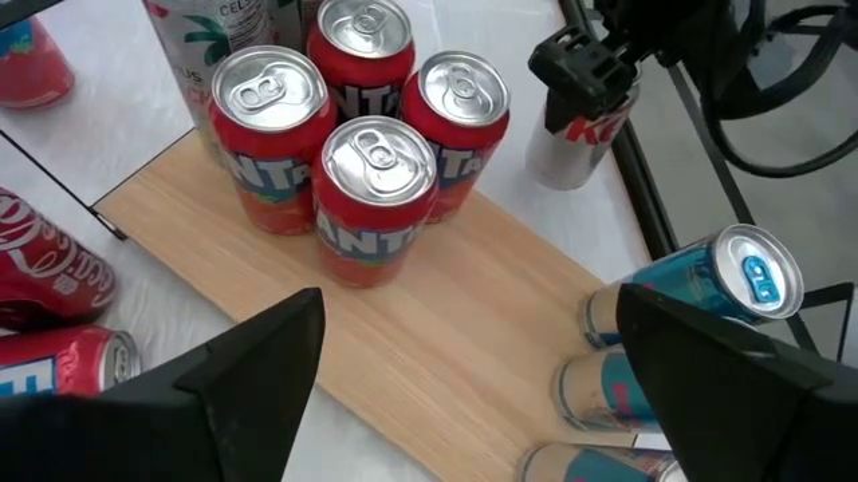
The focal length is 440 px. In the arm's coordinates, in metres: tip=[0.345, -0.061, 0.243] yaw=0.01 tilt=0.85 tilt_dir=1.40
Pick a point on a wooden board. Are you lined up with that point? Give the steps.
Wooden board: pixel (443, 336)
Going straight down, the gripper lands at: (382, 405)
Offset right in the picture ~ 0.042 m
Offset up in the picture ~ 0.049 m
Picture right, in the arm's axes = (cos(yaw), sin(yaw)) = (cos(0.01), sin(0.01)) = (1.000, 0.010)
Picture up, in the arm's axes = (-sin(yaw), cos(yaw)) = (-0.010, 1.000)
Move = offset right * picture right + offset up * picture up = 0.042 * (1.000, 0.010) + 0.049 * (-0.010, 1.000) = (0.042, 0.049) m
Target = tip + move = (0.345, -0.061) + (0.042, 0.049) = (0.387, -0.012) m
Distance to move = sqrt(0.042**2 + 0.049**2) = 0.065 m
Lined up (within 0.02 m)? 0.065 >= 0.02, so no
